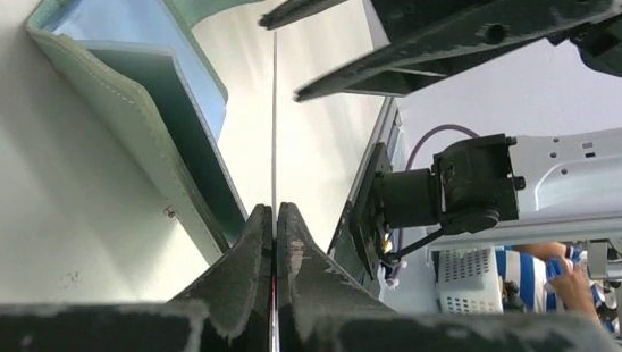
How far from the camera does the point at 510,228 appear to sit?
82.6 centimetres

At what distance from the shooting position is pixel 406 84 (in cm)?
24.6

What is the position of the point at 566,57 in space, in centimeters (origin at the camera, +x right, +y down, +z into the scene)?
(36.9, -17.2, 72.0)

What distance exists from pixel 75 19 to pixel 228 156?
0.399ft

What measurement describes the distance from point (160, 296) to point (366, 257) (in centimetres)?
30.6

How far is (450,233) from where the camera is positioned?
19.92 inches

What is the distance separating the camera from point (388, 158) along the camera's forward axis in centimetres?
67.6

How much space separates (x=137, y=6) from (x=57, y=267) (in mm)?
105

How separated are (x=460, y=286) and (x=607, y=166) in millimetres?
485

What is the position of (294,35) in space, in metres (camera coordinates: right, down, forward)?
(-0.014, -0.115, 0.395)

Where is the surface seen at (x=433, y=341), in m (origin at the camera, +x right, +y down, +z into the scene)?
(0.008, 0.011, 0.033)

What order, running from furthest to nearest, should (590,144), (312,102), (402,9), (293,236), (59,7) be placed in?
(590,144) > (312,102) > (402,9) > (59,7) > (293,236)

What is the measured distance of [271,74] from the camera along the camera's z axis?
0.339 meters

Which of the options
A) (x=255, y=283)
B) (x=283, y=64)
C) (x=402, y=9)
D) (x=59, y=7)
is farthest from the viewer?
(x=283, y=64)

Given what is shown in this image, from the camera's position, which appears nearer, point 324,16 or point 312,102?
point 312,102

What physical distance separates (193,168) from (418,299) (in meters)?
0.661

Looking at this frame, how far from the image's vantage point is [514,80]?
75.5 cm

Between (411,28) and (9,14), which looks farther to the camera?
(411,28)

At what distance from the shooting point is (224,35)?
0.918 feet

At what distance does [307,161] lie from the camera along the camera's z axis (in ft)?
1.260

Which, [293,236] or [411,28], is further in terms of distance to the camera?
[411,28]

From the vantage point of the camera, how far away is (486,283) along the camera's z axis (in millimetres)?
871
